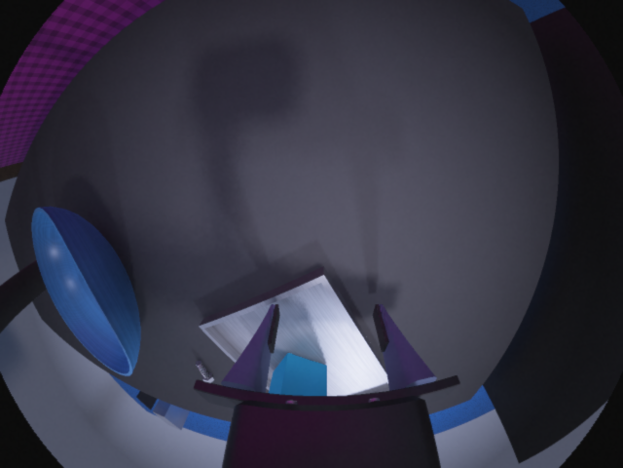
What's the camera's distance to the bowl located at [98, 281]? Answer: 87 mm
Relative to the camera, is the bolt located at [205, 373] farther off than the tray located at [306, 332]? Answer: yes
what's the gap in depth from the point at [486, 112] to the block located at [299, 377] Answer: 46 mm
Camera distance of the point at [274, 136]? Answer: 108 mm
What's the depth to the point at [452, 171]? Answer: 107 mm
